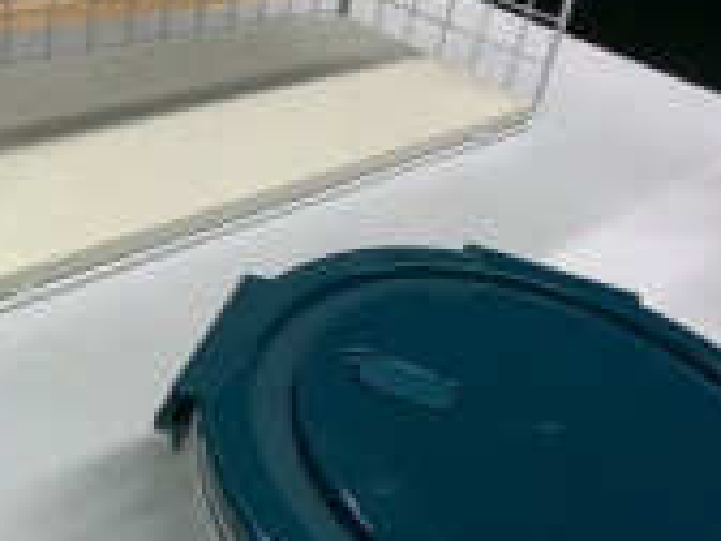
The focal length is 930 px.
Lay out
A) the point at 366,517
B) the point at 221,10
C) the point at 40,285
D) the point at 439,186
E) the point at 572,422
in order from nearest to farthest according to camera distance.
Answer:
the point at 366,517
the point at 572,422
the point at 40,285
the point at 439,186
the point at 221,10

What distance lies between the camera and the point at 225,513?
0.572 feet

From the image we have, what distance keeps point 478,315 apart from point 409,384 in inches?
1.52

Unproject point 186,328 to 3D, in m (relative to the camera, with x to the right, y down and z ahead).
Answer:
(-0.061, 0.020, 0.324)

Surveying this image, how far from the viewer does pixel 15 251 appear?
1.025 feet

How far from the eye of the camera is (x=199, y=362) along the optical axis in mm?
206

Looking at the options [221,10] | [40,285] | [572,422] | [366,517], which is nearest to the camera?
[366,517]

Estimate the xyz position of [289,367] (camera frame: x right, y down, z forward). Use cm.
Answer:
(-1.6, 2.1, 21.2)

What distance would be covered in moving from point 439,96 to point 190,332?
261 mm

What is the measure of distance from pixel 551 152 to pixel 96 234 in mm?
286

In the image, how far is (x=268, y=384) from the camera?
204mm

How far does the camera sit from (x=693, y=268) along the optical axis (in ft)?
1.473

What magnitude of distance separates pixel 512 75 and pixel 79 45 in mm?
282

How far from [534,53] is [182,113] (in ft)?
1.044

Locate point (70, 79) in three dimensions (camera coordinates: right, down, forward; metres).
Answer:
(-0.143, -0.094, 0.441)

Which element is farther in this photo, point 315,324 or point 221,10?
point 221,10

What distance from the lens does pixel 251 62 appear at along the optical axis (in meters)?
0.513

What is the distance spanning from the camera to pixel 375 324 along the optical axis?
0.750 feet

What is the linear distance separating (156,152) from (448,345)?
8.35 inches

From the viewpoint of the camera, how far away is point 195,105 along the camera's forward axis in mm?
448

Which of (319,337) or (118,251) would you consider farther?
(118,251)

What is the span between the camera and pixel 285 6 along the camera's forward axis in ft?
2.091
